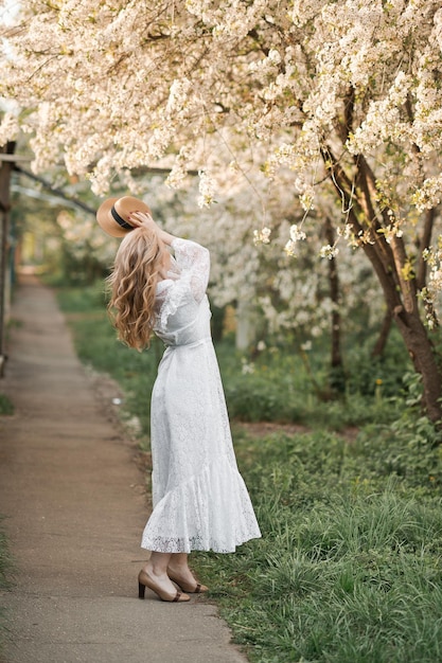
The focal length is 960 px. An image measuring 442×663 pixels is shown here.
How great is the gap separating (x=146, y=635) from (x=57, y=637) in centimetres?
41

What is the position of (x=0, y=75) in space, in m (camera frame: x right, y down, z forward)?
(-1.63, -1.89, 7.09)

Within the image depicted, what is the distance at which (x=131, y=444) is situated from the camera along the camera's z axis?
10000 mm

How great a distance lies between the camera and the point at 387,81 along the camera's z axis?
6898 millimetres

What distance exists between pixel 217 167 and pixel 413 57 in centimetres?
452

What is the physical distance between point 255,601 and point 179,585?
1.57ft

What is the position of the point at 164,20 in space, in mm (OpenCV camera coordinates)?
(-404, -2239, 6895)

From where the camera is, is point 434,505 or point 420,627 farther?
point 434,505

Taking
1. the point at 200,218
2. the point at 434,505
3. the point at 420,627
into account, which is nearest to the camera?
the point at 420,627

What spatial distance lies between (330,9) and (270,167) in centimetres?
112

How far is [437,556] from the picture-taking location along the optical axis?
5.30 meters

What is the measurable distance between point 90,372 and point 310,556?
11.6m

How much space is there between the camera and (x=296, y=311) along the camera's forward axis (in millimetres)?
13641

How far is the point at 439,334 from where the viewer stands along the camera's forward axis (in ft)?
31.9

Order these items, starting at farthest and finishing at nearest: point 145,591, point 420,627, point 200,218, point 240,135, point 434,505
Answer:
point 200,218, point 240,135, point 434,505, point 145,591, point 420,627

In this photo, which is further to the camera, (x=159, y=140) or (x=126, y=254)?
(x=159, y=140)

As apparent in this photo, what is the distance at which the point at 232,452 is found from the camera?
5.19m

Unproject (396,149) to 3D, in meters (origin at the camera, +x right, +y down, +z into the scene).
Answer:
(1.37, -1.41, 7.45)

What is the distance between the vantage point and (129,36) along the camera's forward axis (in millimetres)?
6168

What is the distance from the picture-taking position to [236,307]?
1820 cm

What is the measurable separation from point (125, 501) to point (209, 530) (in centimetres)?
255

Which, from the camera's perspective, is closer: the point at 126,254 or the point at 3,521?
the point at 126,254

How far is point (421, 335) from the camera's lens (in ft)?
27.3
